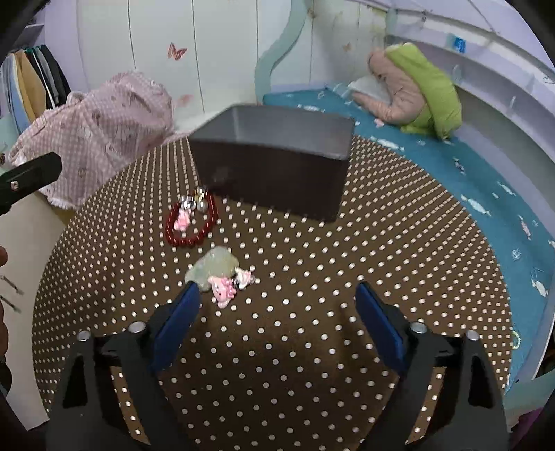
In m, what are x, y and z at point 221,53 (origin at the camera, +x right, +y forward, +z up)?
(-0.356, 0.994, 1.089)

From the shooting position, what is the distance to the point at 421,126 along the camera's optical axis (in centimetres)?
92.9

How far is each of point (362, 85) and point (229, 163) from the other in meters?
1.374

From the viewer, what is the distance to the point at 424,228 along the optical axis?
183 mm

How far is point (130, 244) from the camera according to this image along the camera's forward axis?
180mm

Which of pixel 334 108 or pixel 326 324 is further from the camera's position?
pixel 334 108

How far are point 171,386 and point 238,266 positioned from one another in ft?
0.346

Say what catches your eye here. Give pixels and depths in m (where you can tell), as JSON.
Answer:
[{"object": "grey metal box", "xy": [274, 167], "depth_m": 0.166}, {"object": "dotted worktop", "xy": [312, 278], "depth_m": 0.157}, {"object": "pale stone pendant", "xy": [213, 265], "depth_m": 0.155}, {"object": "red bead bracelet", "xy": [191, 222]}]

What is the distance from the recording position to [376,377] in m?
0.104

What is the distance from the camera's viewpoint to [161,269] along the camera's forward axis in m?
0.163

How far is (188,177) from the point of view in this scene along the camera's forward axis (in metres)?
0.246

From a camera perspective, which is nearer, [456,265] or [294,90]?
[456,265]

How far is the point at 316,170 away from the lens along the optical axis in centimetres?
15.5

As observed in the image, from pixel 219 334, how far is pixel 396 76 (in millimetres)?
1364

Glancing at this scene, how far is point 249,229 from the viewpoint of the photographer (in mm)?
191

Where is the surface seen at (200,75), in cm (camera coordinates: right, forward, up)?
(-49.4, 105.8, 96.6)

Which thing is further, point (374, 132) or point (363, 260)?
point (374, 132)

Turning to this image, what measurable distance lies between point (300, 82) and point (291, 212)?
1540 mm
